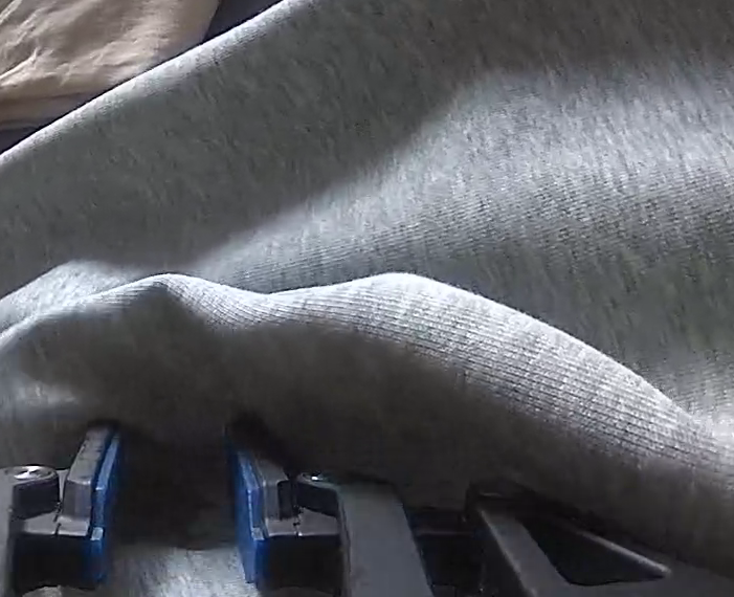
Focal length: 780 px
**Identify the one closer to the camera: the spot at pixel column 378, row 239 or the spot at pixel column 253, row 464.**
The spot at pixel column 253, row 464 is in front.

**which one closer to camera, the spot at pixel column 385, row 508 or the grey sweatshirt at column 503, row 122?**
The nearer one is the spot at pixel column 385, row 508.

**how much behind the spot at pixel column 402, row 261 is the spot at pixel column 171, row 39
Measure in inches.**
The spot at pixel column 171, row 39 is farther by 4.6 inches.

**What's the straight distance from the spot at pixel column 397, row 213 over to the grey sweatshirt at column 503, row 122? Measure in inches.**
Looks like 1.2 inches.

